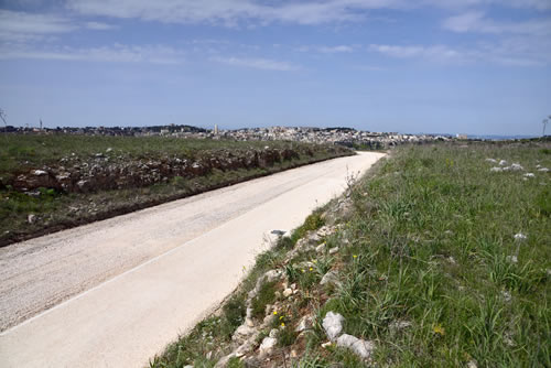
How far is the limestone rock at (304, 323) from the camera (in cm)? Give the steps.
Opposite edges: (295, 331), (313, 316)
True span ~ 30.6 cm
Apparent span = sqrt((313 - 295)**2 + (331 - 316)**2) = 23 px
Focal length ~ 340 px
Depth = focal length * true span / apparent span = 340 * 30.6 / 23 = 452.3 cm
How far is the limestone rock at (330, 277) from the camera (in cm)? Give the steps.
Opposite edges: (319, 282), (340, 282)
True span ~ 31.9 cm
Apparent span = 340 - 319 = 21 px
Depth = focal length * true span / apparent span = 340 * 31.9 / 21 = 516.5 cm
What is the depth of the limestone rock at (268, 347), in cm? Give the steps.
Opposite edges: (272, 337), (261, 355)
True span ~ 28.1 cm
Apparent span = sqrt((272 - 261)**2 + (355 - 337)**2) = 21 px
Depth = focal length * true span / apparent span = 340 * 28.1 / 21 = 455.0 cm
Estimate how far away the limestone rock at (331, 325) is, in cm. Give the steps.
Opposite edges: (332, 311), (332, 340)
True span ~ 36.0 cm
Apparent span = 340 - 311 = 29 px
Depth = focal length * true span / apparent span = 340 * 36.0 / 29 = 422.1 cm
